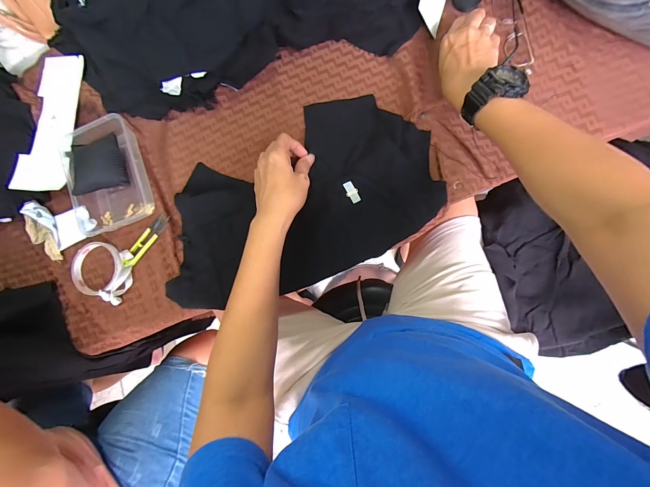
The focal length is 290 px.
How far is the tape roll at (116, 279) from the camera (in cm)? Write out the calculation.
Edges: (105, 242), (105, 302)
True span ≈ 9.5 cm
Span in pixels = 302 − 242 = 60 px
Depth = focal length × true span / span in pixels = 290 × 9.5 / 60 = 45.9 cm
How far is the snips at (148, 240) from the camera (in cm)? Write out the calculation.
Edges: (166, 215), (123, 265)
True span ≈ 10.7 cm
Span in pixels = √((166 − 123)² + (265 − 215)²) = 66 px
Depth = focal length × true span / span in pixels = 290 × 10.7 / 66 = 47.0 cm
